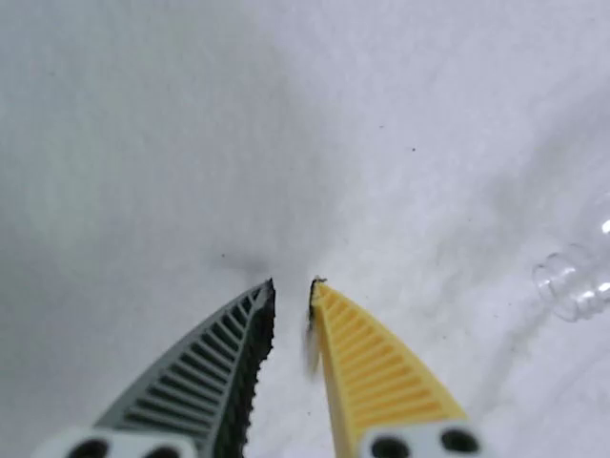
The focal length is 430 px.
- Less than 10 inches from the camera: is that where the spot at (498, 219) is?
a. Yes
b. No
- a
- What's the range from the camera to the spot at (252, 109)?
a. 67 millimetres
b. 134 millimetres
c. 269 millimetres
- b
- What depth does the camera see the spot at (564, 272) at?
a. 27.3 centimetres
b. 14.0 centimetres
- b
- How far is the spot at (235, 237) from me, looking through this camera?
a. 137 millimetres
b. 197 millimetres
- a
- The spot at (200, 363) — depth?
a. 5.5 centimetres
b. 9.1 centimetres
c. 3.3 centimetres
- b
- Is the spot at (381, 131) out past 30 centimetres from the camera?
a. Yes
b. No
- b
